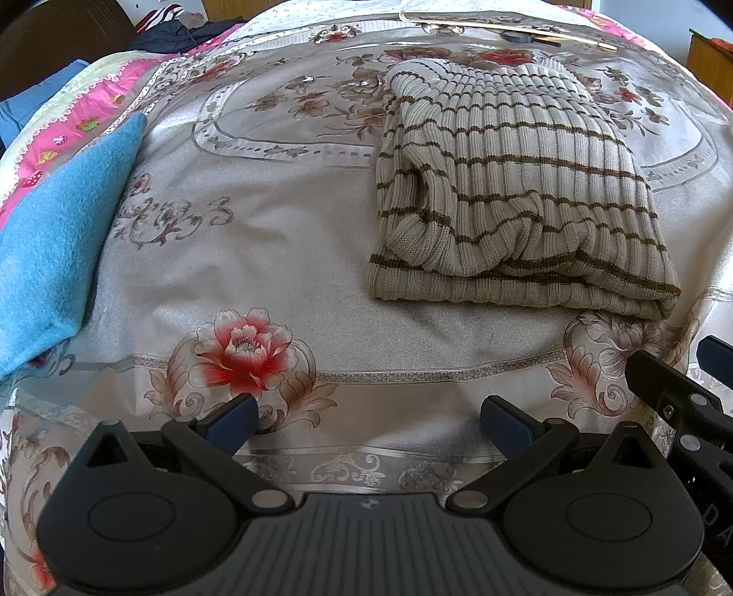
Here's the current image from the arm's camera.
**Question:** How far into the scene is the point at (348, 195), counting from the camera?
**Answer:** 22.2 centimetres

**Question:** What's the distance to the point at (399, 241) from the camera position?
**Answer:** 15.5 centimetres

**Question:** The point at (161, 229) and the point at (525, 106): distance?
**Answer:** 28.9 centimetres

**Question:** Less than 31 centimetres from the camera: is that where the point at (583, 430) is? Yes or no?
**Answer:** yes

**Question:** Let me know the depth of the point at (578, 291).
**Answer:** 15.4 centimetres

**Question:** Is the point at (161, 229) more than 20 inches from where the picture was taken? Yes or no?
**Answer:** no

